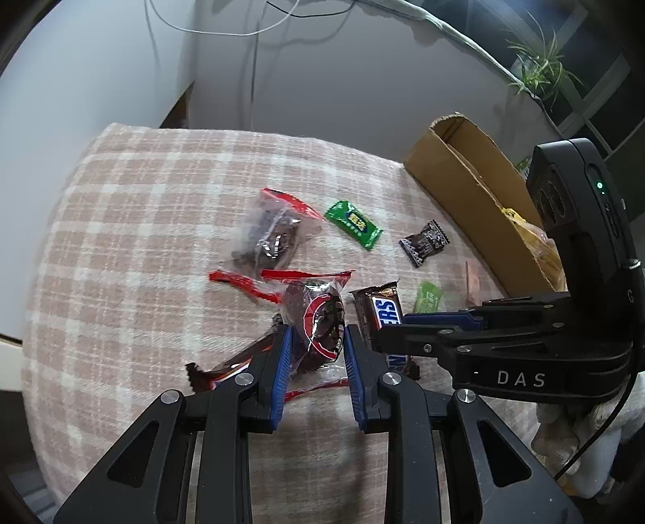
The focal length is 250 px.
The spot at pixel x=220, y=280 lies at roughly 15.0 cm from the camera.
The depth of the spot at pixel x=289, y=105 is 53.4 cm.
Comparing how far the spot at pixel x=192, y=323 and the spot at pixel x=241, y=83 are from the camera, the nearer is the spot at pixel x=192, y=323.
